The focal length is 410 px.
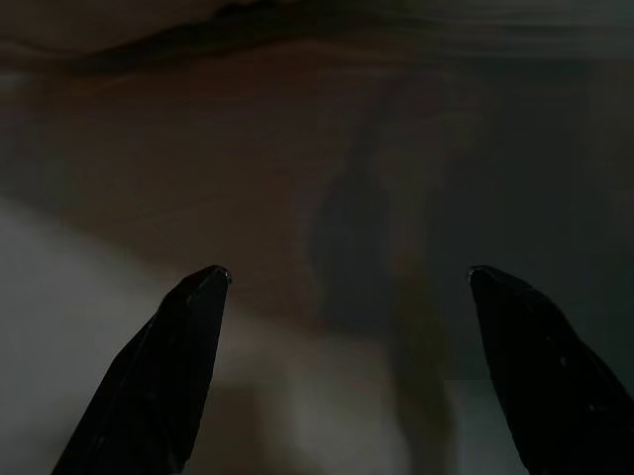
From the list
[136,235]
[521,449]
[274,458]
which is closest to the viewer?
[521,449]

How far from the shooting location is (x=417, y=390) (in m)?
0.134

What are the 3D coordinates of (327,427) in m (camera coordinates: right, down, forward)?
(0.002, 0.061, 0.130)

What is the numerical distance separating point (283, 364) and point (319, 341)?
0.048ft

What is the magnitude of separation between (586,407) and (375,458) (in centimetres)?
7.8

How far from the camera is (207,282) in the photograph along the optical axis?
9.6 cm

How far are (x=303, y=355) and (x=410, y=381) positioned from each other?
0.122 feet

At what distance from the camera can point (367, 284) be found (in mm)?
154

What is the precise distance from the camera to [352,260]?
15.9cm

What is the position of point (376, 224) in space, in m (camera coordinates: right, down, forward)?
(0.023, -0.005, 0.167)

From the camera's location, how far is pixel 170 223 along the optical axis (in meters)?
0.177

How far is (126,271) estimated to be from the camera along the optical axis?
165 millimetres

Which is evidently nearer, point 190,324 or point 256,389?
point 190,324

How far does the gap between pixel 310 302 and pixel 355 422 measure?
44 mm

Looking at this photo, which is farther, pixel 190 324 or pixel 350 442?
pixel 350 442

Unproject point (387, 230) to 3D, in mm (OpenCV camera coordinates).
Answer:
(27, -3, 165)

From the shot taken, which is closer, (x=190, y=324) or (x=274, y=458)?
(x=190, y=324)

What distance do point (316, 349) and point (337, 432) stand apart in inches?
1.08

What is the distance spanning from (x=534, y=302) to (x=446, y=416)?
0.066 m

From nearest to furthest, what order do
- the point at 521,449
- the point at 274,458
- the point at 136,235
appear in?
1. the point at 521,449
2. the point at 274,458
3. the point at 136,235

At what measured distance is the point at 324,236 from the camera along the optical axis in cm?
16.6

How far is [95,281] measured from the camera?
0.537 ft

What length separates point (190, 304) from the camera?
8.5 cm
